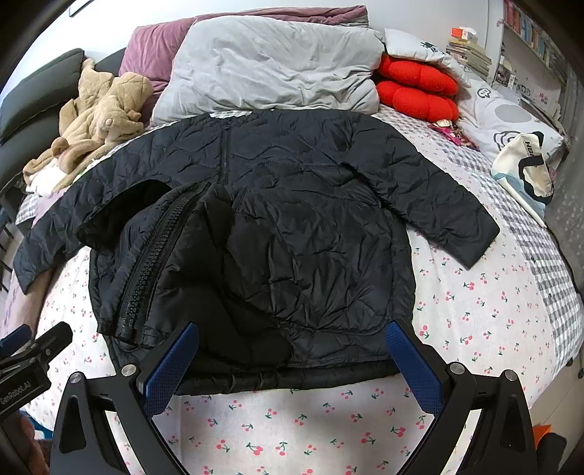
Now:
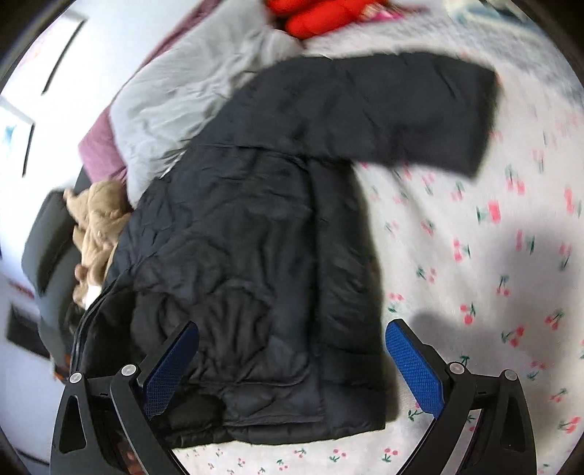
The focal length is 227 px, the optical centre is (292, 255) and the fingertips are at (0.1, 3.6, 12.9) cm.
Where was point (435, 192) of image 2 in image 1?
[447, 265]
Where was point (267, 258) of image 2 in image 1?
[362, 252]
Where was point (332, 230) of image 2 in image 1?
[404, 258]
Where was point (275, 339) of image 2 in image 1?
[359, 303]
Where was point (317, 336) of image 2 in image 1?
[390, 309]
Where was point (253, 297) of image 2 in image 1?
[346, 272]
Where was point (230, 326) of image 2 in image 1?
[328, 284]
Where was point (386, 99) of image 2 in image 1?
[445, 207]
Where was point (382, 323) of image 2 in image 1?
[414, 315]
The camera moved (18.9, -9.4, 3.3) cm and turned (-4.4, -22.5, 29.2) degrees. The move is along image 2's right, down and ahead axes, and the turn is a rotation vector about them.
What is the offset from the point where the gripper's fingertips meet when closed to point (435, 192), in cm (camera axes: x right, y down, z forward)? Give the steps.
Match in image 1: (447, 265)
Lens distortion: too large to triangulate
Depth ≈ 14.2 cm
Right of the camera ≈ 10.8 cm
Down from the camera ≈ -4.8 cm
Offset = (right, down, depth) − fingertips = (10.8, -4.8, 14.2) − (0.1, 3.6, 12.9) = (10.7, -8.4, 1.3) cm
Between the fingers? no
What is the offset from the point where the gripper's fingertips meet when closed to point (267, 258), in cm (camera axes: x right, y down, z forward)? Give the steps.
Match in image 1: (362, 252)
Lens distortion: small
Without the rotation = (362, 252) rotated by (4.4, 22.5, -29.2) degrees = (458, 164)
Shift in x = 458 − 267 = 191 px
Pixels from centre = 458 − 292 = 166 px
Depth = (focal length × move right − pixels from centre × move ahead) ÷ shift = (227 × 18.9 − 166 × 3.3) ÷ 191 = (4290.3 − 547.8) ÷ 191 = 3742.5 ÷ 191 = 19.6 cm
Right of the camera = (x − centre x) × depth ÷ focal length = (267 − 292) × 19.6 ÷ 227 = -2.2 cm
Down from the camera = (y − centre y) × depth ÷ focal length = (258 − 255) × 19.6 ÷ 227 = 0.3 cm
Offset = (right, down, depth) − fingertips = (-2.2, 0.3, 19.6) − (0.1, 3.6, 12.9) = (-2.3, -3.3, 6.7) cm
Between the fingers? no
